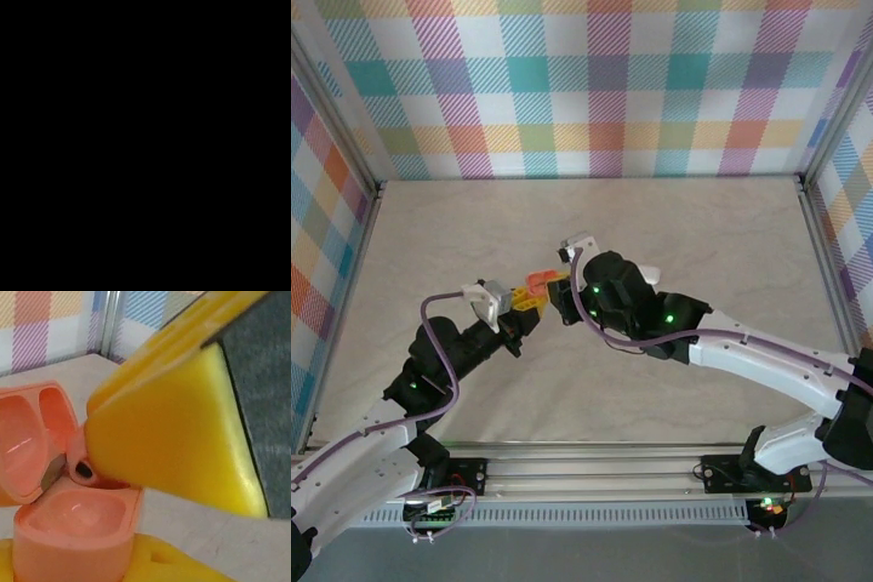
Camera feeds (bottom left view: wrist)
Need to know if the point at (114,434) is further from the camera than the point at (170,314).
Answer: no
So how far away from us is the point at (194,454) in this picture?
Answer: Around 8.6 cm.
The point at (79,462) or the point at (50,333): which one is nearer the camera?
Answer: The point at (79,462) is closest.
